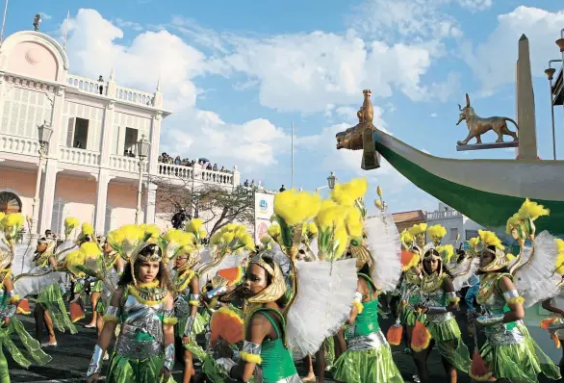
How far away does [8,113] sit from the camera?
24614mm

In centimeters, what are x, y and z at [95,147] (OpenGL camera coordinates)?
(-1049, 247, -2698)

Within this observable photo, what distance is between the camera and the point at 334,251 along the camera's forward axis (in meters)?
3.29

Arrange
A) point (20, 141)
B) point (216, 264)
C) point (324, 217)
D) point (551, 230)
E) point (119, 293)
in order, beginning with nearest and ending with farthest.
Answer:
point (324, 217) < point (119, 293) < point (216, 264) < point (551, 230) < point (20, 141)

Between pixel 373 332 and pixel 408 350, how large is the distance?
5.88 meters

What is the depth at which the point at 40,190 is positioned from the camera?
25181 mm

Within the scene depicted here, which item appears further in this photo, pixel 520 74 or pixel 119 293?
pixel 520 74

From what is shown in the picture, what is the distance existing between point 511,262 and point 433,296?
1.06 m

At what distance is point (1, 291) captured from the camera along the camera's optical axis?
224 inches

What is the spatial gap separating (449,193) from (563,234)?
201cm

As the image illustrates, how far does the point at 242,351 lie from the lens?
295cm

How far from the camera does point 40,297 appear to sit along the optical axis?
8664 millimetres

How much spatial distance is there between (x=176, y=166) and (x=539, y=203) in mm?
23411

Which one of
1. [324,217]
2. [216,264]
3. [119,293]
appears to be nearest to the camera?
[324,217]

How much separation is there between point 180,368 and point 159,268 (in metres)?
4.47

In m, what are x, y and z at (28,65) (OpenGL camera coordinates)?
(-13.48, 6.68, -25.38)

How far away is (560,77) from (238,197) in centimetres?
2068

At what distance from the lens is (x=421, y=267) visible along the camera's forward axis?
6.49m

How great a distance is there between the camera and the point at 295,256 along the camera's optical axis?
3066mm

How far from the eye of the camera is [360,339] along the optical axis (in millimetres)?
4423

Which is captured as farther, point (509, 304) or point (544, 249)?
point (544, 249)

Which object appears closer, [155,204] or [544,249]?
[544,249]

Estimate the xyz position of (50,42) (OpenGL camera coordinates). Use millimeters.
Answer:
(-12453, 8002, -25660)
